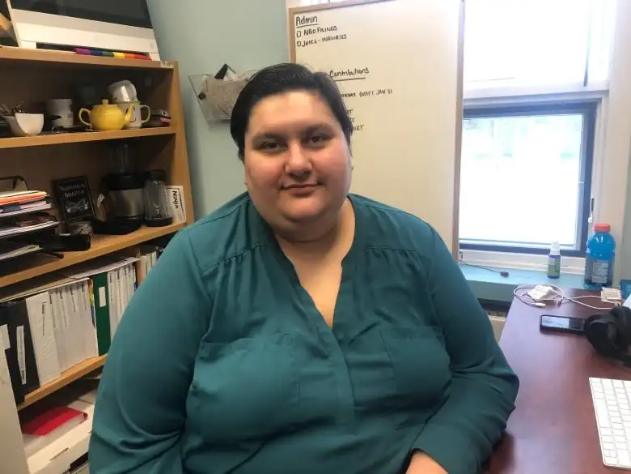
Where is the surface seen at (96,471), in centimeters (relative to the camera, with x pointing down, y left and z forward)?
(42, 39, 94)

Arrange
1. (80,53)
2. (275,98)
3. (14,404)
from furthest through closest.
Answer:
(80,53) → (14,404) → (275,98)

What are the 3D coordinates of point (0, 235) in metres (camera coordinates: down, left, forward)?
(0.00, 0.86, 1.41)

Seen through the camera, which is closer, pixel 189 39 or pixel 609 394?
pixel 609 394

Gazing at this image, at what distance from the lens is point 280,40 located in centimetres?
205

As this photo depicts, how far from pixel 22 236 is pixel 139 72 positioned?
89cm

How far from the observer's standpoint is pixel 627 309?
49.4 inches

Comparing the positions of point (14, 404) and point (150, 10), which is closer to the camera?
point (14, 404)

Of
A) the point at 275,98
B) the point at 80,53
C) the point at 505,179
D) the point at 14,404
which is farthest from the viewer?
the point at 505,179

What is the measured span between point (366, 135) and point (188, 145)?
34.2 inches

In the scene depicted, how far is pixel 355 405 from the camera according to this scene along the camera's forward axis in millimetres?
938

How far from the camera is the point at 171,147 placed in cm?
217

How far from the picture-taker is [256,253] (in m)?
1.04

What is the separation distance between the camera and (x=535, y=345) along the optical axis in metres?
1.28

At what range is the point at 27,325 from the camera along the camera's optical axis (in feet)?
5.02

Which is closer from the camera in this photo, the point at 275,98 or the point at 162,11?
the point at 275,98

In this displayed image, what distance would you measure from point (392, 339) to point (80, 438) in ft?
3.87

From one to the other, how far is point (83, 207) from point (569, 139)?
6.10ft

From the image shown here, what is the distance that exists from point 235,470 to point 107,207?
1509 millimetres

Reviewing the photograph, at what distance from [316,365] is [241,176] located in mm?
1430

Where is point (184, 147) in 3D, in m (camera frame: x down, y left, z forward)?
(-0.37, 0.54, 2.14)

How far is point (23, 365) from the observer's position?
1531 millimetres

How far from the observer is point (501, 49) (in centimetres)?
193
